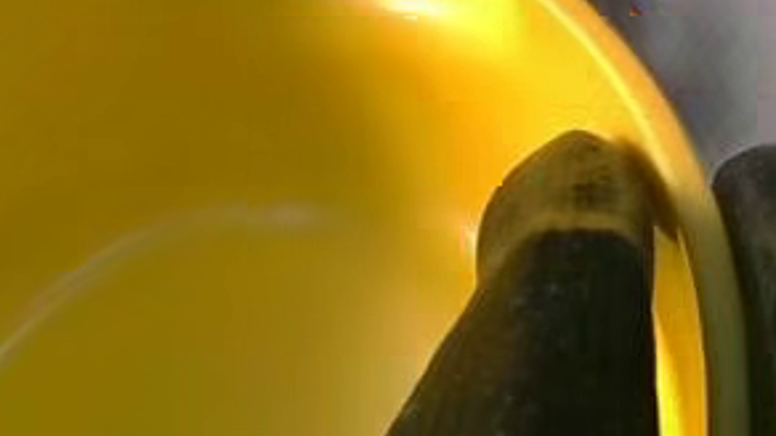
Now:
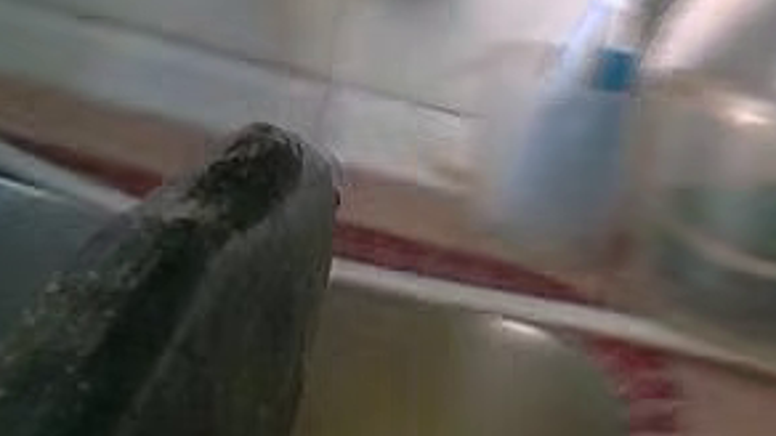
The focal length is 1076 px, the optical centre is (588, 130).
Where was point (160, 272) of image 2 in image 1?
on the gripper
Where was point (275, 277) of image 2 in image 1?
on the gripper
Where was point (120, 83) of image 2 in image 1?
hidden
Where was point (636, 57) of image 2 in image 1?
out of view
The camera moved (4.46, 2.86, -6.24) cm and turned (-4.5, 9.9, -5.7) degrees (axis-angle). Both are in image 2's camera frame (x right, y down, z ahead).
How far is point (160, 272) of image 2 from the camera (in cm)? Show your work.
Same point in image 1: it moves with the camera, so can't triangulate
Depth ≈ 7.0 cm
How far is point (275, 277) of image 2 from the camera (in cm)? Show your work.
Same point in image 1: it moves with the camera, so can't triangulate
Depth ≈ 8.5 cm
